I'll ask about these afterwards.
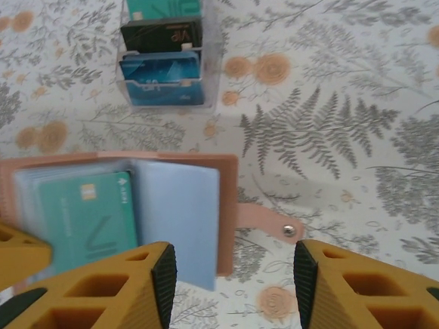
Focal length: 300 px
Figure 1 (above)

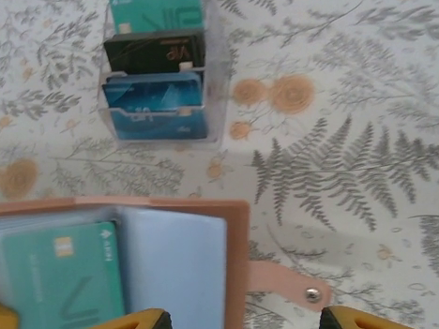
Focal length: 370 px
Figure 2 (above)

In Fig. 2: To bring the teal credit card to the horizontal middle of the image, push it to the right.
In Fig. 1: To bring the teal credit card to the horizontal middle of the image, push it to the right.
